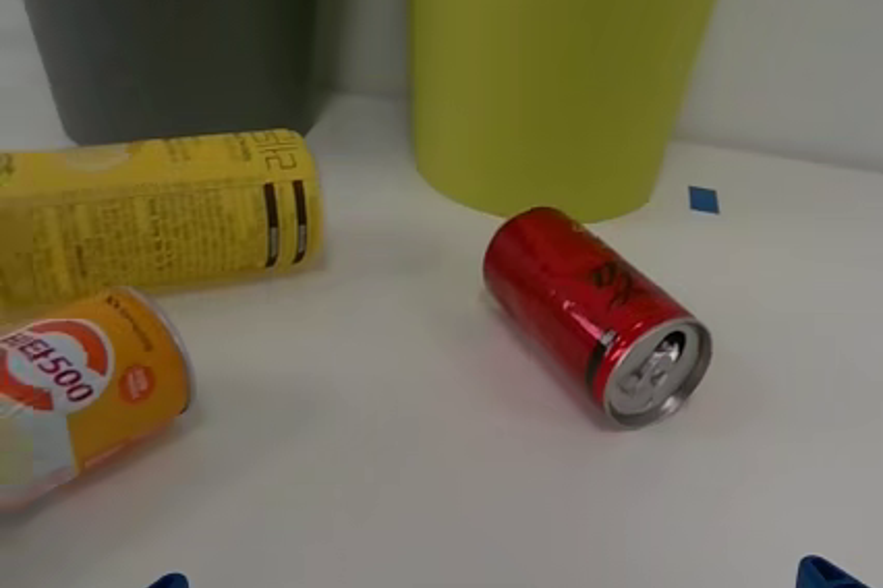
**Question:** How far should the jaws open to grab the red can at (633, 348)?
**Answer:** It measures about 5.0 cm.

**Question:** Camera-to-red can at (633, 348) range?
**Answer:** 30.5 cm.

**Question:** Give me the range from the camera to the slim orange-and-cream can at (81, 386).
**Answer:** Depth: 25.3 cm.

